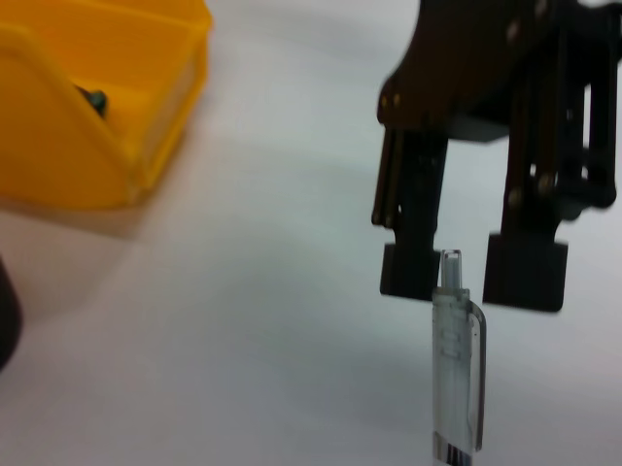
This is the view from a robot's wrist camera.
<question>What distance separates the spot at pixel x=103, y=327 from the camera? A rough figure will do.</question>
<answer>29 centimeters</answer>
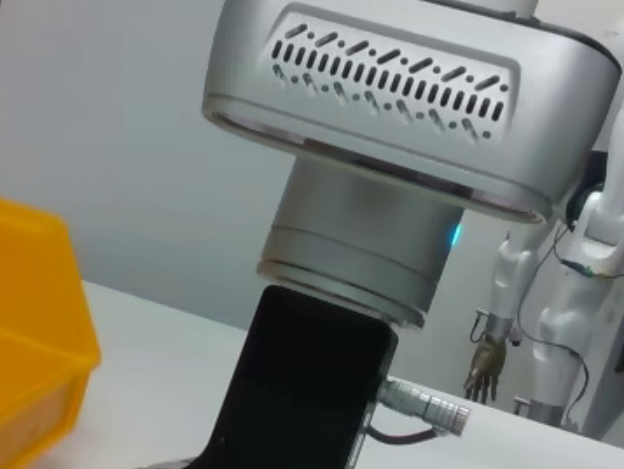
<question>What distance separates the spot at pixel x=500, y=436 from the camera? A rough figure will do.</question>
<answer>75 centimeters</answer>
